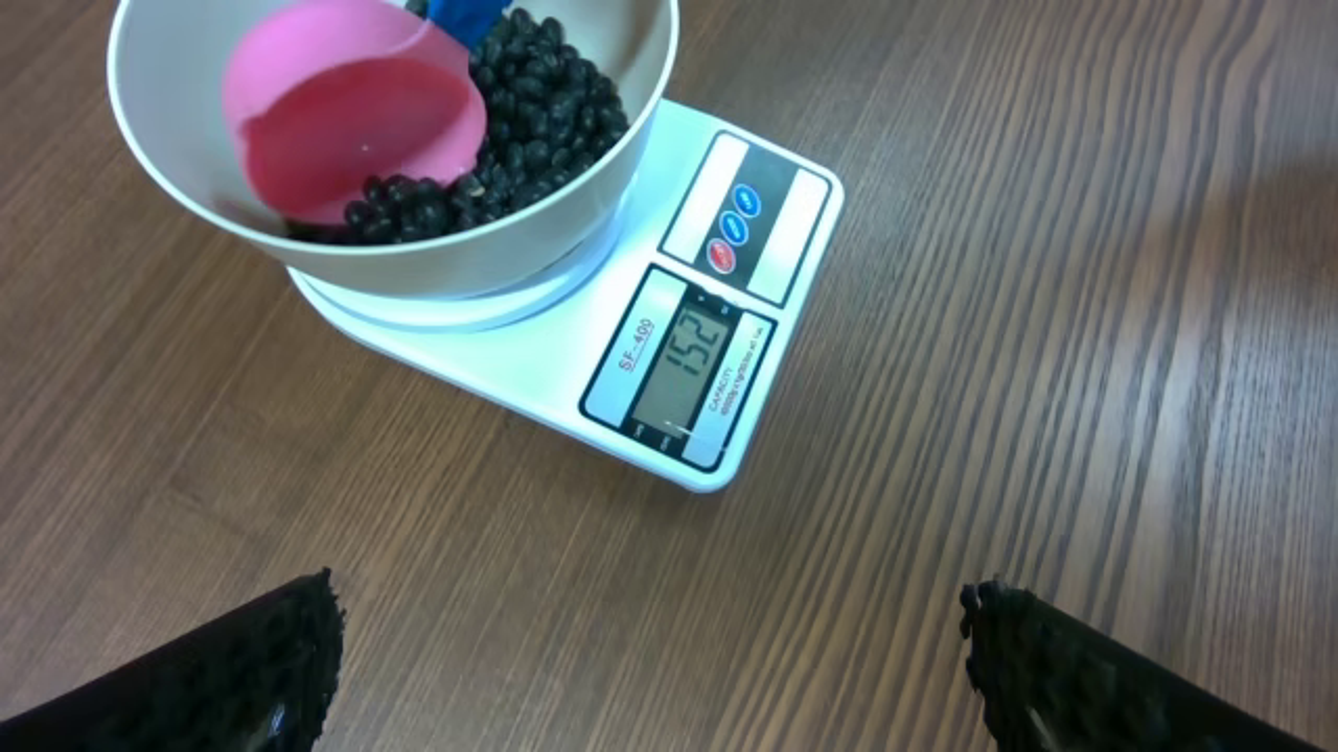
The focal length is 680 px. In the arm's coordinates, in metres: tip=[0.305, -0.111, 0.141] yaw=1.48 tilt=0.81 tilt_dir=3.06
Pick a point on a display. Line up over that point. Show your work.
Display: pixel (672, 395)
Where the gripper would land: (668, 623)
Error right in the picture ≈ 0.001 m
Error up in the picture ≈ 0.080 m
Picture right, in the arm's axes = (cos(yaw), sin(yaw)) = (cos(1.48), sin(1.48)) = (0.091, 0.996)
Picture up, in the arm's axes = (-sin(yaw), cos(yaw)) = (-0.996, 0.091)
Move = error right × picture right + error up × picture up = 0.001 × (0.091, 0.996) + 0.080 × (-0.996, 0.091) = (-0.080, 0.008) m
New position = tip + move = (0.305, -0.111) + (-0.080, 0.008) = (0.225, -0.103) m
Length of the move = √((-0.080)² + 0.008²) = 0.080 m
Already lined up (within 0.02 m)? 0.080 ≥ 0.02, so no
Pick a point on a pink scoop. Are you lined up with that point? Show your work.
Pink scoop: pixel (350, 92)
Where the gripper would land: (668, 623)
Error right in the picture ≈ -0.099 m
Error up in the picture ≈ 0.152 m
Picture right, in the arm's axes = (cos(yaw), sin(yaw)) = (cos(1.48), sin(1.48)) = (0.091, 0.996)
Picture up, in the arm's axes = (-sin(yaw), cos(yaw)) = (-0.996, 0.091)
Move = error right × picture right + error up × picture up = -0.099 × (0.091, 0.996) + 0.152 × (-0.996, 0.091) = (-0.160, -0.085) m
New position = tip + move = (0.305, -0.111) + (-0.160, -0.085) = (0.145, -0.196) m
Length of the move = √((-0.160)² + (-0.085)²) = 0.181 m
Lined up (within 0.02 m)? 0.181 ≥ 0.02, so no
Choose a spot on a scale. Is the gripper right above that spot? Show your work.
Scale: pixel (630, 345)
Where the gripper would land: (668, 623)
Error right in the picture ≈ -0.015 m
Error up in the picture ≈ 0.099 m
Picture right, in the arm's axes = (cos(yaw), sin(yaw)) = (cos(1.48), sin(1.48)) = (0.091, 0.996)
Picture up, in the arm's axes = (-sin(yaw), cos(yaw)) = (-0.996, 0.091)
Move = error right × picture right + error up × picture up = -0.015 × (0.091, 0.996) + 0.099 × (-0.996, 0.091) = (-0.100, -0.006) m
New position = tip + move = (0.305, -0.111) + (-0.100, -0.006) = (0.205, -0.117) m
Length of the move = √((-0.100)² + (-0.006)²) = 0.100 m
Lined up (within 0.02 m)? 0.100 ≥ 0.02, so no
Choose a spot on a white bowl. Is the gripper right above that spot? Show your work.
White bowl: pixel (174, 34)
Where the gripper would land: (668, 623)
Error right in the picture ≈ -0.161 m
Error up in the picture ≈ 0.175 m
Picture right, in the arm's axes = (cos(yaw), sin(yaw)) = (cos(1.48), sin(1.48)) = (0.091, 0.996)
Picture up, in the arm's axes = (-sin(yaw), cos(yaw)) = (-0.996, 0.091)
Move = error right × picture right + error up × picture up = -0.161 × (0.091, 0.996) + 0.175 × (-0.996, 0.091) = (-0.189, -0.144) m
New position = tip + move = (0.305, -0.111) + (-0.189, -0.144) = (0.116, -0.255) m
Length of the move = √((-0.189)² + (-0.144)²) = 0.238 m
Lined up (within 0.02 m)? 0.238 ≥ 0.02, so no
